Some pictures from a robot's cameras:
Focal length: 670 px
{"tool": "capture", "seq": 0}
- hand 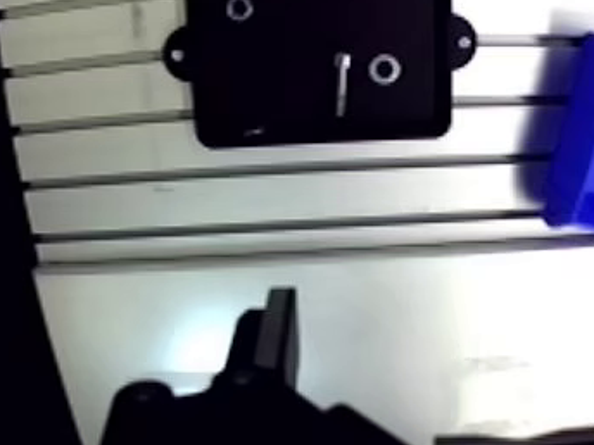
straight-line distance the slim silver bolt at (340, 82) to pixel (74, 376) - 14.7 inches.
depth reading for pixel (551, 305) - 22.6 inches.
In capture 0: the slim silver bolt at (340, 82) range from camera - 19.7 inches.
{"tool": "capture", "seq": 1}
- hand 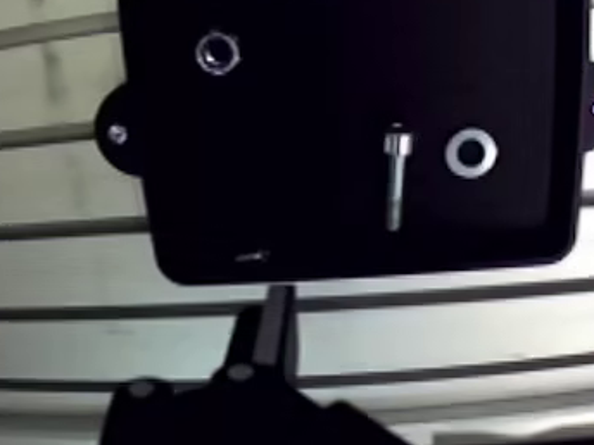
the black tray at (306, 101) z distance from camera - 11.3 inches.
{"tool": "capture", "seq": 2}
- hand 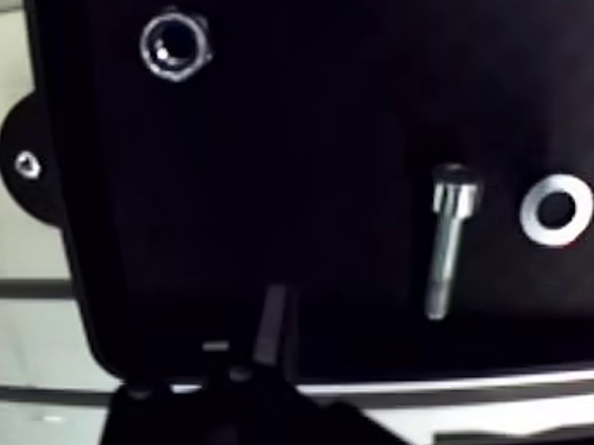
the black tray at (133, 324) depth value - 8.3 inches.
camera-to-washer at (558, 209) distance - 7.5 inches.
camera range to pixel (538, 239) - 7.6 inches.
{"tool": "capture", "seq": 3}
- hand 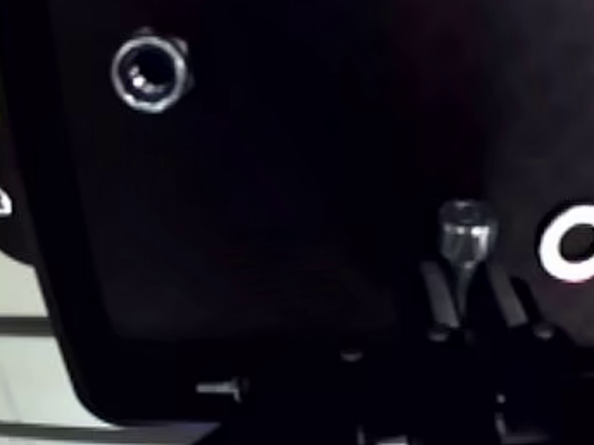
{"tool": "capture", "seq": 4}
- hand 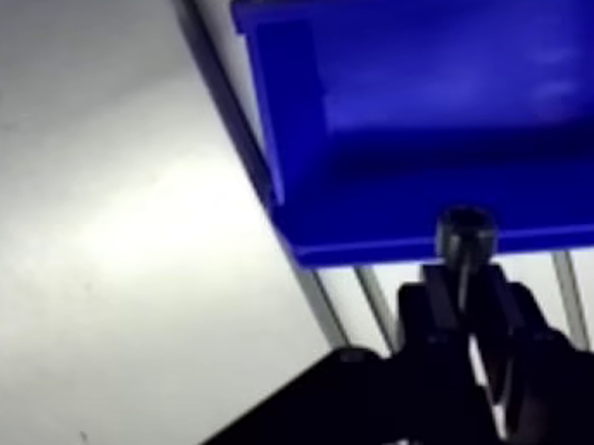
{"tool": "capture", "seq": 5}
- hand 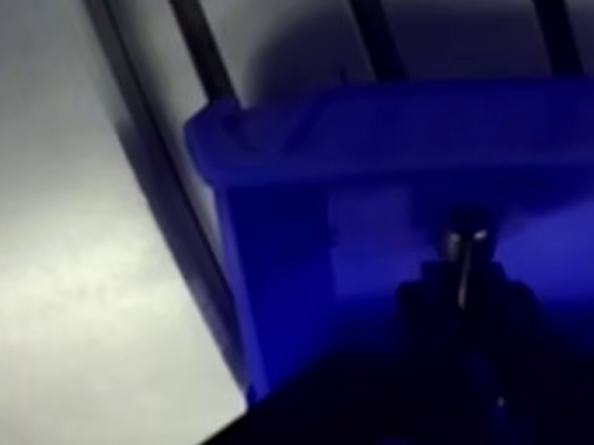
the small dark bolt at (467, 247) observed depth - 6.5 inches.
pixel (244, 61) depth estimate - 7.5 inches.
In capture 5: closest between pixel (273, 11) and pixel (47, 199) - Pixel (273, 11).
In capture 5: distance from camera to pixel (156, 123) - 8.0 inches.
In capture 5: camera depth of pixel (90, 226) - 8.4 inches.
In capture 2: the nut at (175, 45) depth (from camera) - 6.8 inches.
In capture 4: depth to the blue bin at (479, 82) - 11.3 inches.
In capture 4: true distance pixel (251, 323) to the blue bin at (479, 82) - 6.8 inches.
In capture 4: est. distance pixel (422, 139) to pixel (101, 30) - 6.3 inches.
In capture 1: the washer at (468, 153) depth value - 11.6 inches.
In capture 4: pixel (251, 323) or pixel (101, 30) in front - Pixel (101, 30).
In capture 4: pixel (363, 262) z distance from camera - 10.0 inches.
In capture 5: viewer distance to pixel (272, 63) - 7.5 inches.
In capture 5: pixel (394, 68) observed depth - 7.4 inches.
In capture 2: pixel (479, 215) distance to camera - 7.6 inches.
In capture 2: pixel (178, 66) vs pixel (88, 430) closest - Pixel (178, 66).
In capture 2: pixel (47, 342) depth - 9.1 inches.
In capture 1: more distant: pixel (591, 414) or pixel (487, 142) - Pixel (591, 414).
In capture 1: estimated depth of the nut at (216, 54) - 10.9 inches.
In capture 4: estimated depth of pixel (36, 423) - 16.5 inches.
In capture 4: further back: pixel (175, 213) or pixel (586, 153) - Pixel (175, 213).
